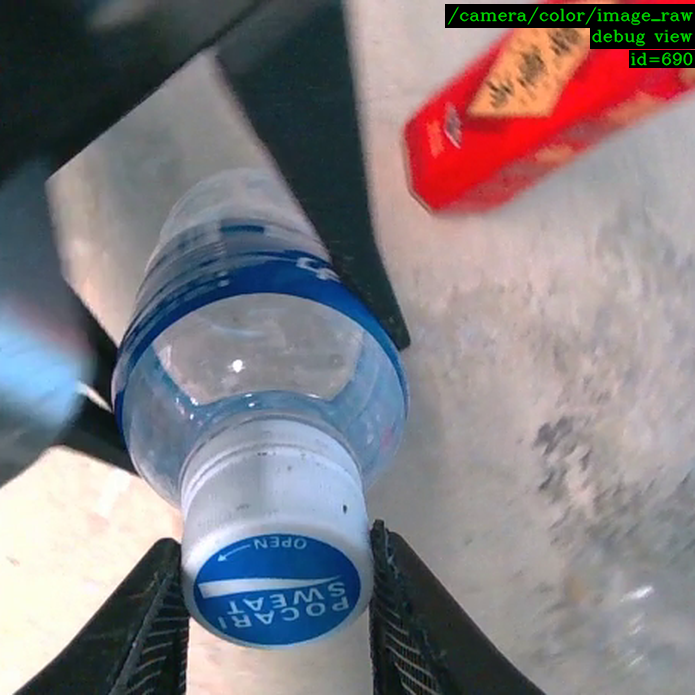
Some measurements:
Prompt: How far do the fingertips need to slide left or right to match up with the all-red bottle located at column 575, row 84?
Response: right by 4.6 in

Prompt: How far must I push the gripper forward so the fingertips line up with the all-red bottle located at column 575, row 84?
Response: about 7.5 in

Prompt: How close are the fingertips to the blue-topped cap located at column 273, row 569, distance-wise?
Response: about 0.4 in

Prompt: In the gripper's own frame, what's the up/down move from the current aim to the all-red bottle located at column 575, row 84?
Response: up by 2.4 in

